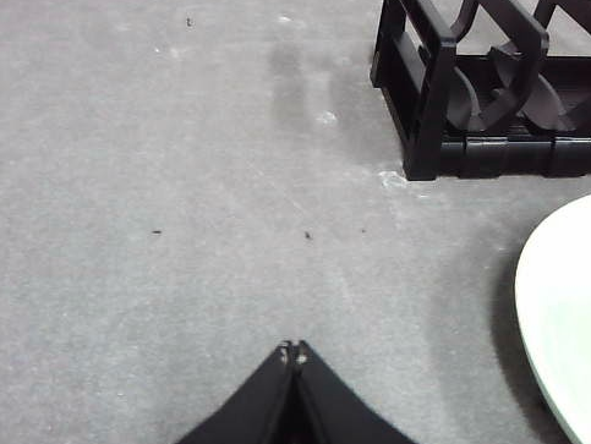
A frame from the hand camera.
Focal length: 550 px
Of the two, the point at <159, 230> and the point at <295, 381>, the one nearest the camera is the point at <295, 381>.
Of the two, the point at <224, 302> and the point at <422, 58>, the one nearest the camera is the point at <224, 302>.
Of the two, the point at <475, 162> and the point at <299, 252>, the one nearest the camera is the point at <299, 252>.
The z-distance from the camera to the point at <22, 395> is 0.202 meters.
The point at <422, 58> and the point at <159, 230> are 0.190 meters apart.
